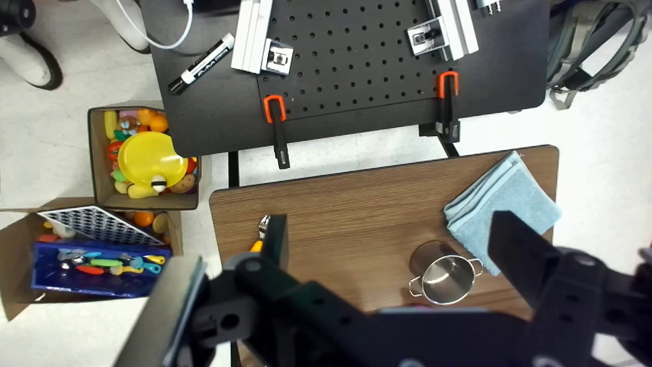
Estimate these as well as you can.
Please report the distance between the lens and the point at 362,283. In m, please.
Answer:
The camera is 0.738 m from the point at 362,283.
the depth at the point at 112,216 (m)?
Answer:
I'd say 1.087 m.
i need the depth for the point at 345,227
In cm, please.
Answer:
That's 70.0 cm.
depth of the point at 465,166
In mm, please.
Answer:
694 mm from the camera.
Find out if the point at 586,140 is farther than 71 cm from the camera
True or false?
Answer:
true
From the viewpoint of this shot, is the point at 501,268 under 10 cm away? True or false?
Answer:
false
